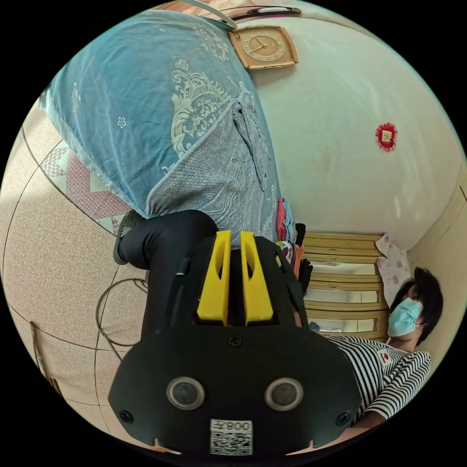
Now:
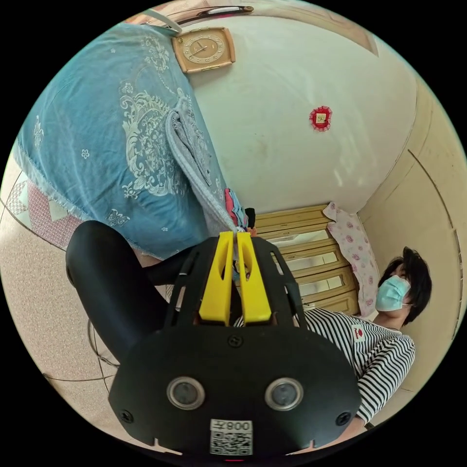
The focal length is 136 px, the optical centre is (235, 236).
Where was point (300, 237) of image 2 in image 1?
[344, 266]
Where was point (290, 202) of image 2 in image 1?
[343, 226]
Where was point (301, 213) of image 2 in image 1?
[353, 240]
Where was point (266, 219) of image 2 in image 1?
[316, 239]
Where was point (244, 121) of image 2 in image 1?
[309, 129]
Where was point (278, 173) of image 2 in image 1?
[337, 192]
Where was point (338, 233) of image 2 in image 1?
[386, 271]
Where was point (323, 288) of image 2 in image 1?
[354, 328]
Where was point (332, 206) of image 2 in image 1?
[385, 239]
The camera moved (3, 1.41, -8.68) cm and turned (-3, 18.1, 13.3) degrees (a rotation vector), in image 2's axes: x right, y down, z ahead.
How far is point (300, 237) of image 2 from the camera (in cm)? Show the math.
Match in image 1: (344, 266)
Lens distortion: too large to triangulate
Estimated depth ≈ 204.1 cm
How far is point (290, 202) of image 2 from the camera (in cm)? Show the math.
Match in image 1: (343, 226)
Lens distortion: too large to triangulate
Estimated depth ≈ 213.3 cm
